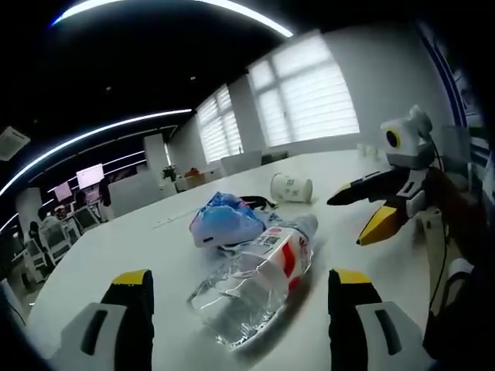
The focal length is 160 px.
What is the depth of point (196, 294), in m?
0.097
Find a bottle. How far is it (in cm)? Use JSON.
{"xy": [236, 301], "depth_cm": 8.9}
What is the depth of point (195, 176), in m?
3.531
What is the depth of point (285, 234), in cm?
14.6
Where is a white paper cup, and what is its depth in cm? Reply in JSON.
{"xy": [289, 188], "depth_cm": 35.5}
